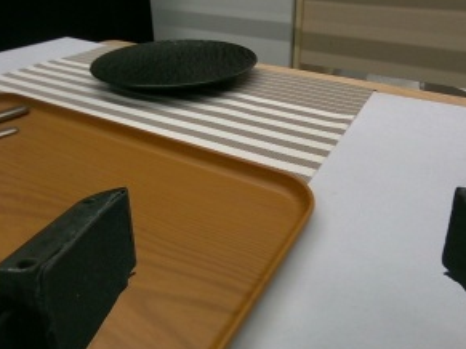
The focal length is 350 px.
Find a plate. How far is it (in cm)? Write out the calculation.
Pixel: (167, 64)
Edge pixels: (92, 64), (253, 64)
Apparent span = 253 − 92 = 161 px
Actual span ≈ 20.1 cm
Distance = focal length × actual span ÷ apparent span = 350 × 20.1 ÷ 161 = 43.7 cm
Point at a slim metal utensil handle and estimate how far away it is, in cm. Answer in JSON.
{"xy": [2, 117], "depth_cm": 33.2}
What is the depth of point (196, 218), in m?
0.220
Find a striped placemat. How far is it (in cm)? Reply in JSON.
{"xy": [276, 119], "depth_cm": 34.9}
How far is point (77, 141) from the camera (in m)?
0.302
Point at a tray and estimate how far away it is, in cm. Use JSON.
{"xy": [221, 208], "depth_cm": 22.8}
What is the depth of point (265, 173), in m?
0.252
